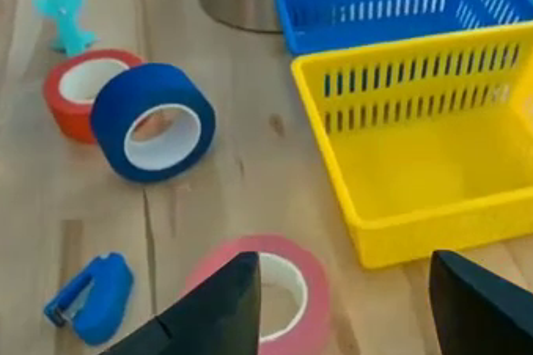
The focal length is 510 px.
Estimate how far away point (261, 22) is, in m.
0.38
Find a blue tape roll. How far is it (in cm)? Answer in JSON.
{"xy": [151, 87], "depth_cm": 25.1}
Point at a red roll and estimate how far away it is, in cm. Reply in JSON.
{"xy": [79, 77], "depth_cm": 31.7}
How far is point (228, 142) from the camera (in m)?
0.31
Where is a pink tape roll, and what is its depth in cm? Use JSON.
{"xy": [291, 346], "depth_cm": 20.3}
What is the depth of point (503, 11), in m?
0.33
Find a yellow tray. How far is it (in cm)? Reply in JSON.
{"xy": [485, 140], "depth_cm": 30.7}
